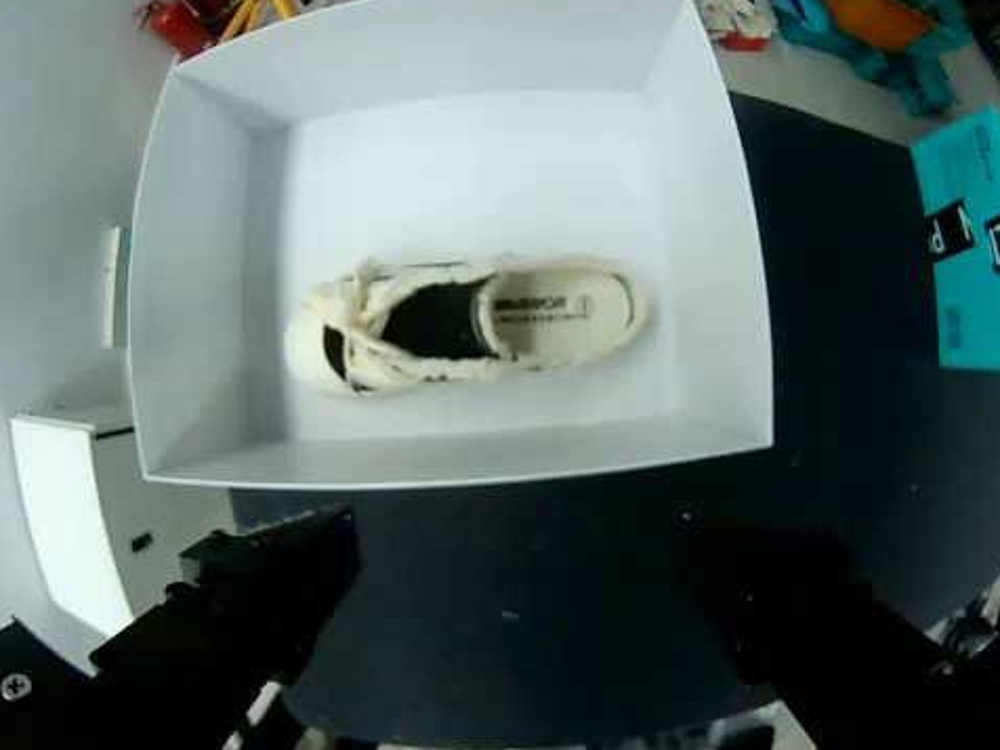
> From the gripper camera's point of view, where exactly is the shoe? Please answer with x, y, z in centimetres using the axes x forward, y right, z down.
(28.5, -8.1, -2.3)
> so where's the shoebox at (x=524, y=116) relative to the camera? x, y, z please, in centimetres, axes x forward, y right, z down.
(33.9, 0.8, -20.9)
